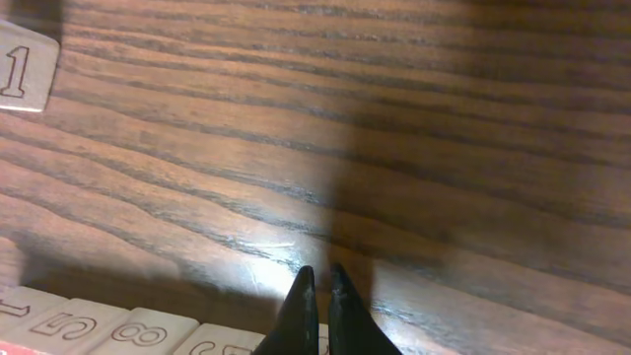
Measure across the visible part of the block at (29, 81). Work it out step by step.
Actual span ≈ 2.9 cm
Opposite edges: (29, 31), (29, 109)
Span in pixels = 109 − 31 = 78 px
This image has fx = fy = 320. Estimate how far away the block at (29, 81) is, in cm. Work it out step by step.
Depth = focal length × actual span ÷ span in pixels = 320 × 2.9 ÷ 78 = 11.9 cm
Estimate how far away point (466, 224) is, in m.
0.101
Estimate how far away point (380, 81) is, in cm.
10.3
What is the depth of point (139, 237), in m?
0.126
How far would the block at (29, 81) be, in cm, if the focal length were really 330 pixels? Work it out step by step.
Depth = focal length × actual span ÷ span in pixels = 330 × 2.9 ÷ 78 = 12.3 cm
